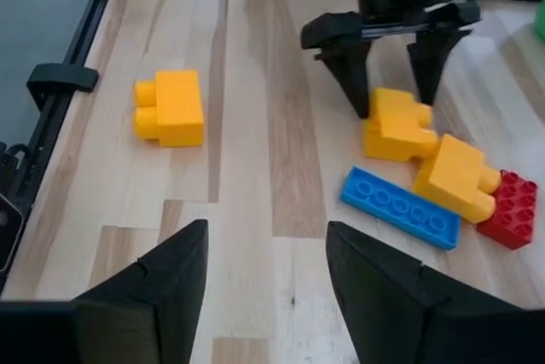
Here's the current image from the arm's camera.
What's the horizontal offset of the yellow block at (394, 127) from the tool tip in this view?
13.3 cm to the right.
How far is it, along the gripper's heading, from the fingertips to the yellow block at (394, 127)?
21.0 cm.
